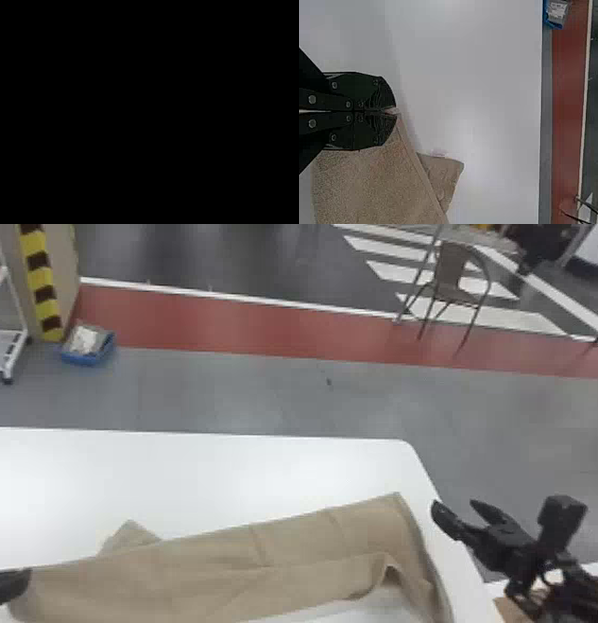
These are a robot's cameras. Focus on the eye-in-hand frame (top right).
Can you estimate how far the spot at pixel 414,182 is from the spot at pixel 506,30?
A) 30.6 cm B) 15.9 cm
A
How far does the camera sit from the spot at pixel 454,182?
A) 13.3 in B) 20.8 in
A
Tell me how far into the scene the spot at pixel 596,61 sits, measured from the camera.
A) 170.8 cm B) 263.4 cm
B
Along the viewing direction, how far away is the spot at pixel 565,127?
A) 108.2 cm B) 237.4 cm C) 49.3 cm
B
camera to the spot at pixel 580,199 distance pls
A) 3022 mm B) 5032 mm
A
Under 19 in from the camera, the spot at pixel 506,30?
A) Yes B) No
A
